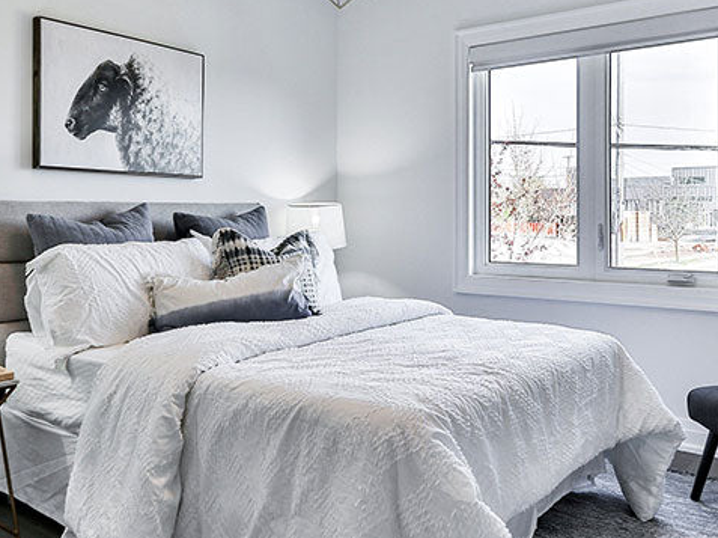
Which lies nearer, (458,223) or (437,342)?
(437,342)

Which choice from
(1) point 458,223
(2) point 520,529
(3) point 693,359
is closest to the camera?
(2) point 520,529

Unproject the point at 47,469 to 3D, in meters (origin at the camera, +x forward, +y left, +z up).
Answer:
(2.73, 1.10, -0.71)

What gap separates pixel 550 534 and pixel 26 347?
201cm

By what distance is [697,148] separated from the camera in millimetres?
3530

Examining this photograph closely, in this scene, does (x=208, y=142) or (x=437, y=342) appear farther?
(x=208, y=142)

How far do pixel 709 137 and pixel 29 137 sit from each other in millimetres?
3112

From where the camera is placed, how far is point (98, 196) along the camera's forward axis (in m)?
3.46

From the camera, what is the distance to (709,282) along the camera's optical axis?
3504 millimetres

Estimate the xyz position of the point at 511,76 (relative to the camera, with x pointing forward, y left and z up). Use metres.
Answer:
(4.14, -0.86, 1.10)

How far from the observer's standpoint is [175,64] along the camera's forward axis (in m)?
3.69

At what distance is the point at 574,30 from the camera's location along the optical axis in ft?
12.4

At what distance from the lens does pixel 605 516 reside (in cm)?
277

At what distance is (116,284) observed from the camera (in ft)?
9.12

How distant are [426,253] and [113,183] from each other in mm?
1835

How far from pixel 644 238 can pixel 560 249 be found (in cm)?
46

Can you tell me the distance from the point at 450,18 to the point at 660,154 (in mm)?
1441

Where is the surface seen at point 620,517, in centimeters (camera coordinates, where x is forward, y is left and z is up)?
(275, -96, -90)

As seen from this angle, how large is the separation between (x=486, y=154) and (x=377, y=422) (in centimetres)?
277

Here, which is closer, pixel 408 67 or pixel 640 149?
pixel 640 149

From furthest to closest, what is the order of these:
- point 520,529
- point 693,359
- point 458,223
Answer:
1. point 458,223
2. point 693,359
3. point 520,529

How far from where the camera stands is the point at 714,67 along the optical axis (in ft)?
11.3

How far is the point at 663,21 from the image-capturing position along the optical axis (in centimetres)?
349
